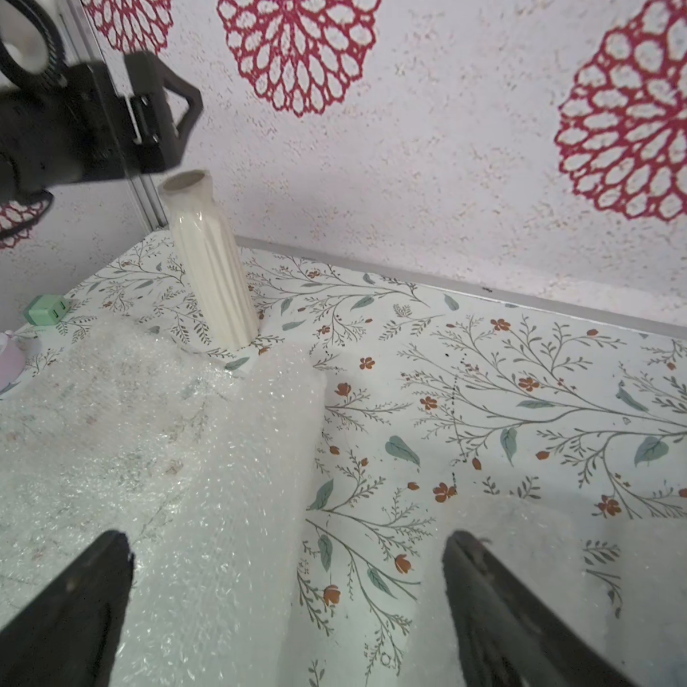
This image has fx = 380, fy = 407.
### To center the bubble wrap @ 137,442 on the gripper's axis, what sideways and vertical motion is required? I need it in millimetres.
Go 154 mm to the left and 175 mm down.

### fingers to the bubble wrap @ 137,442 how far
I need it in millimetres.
Around 335 mm to the bubble wrap @ 137,442.

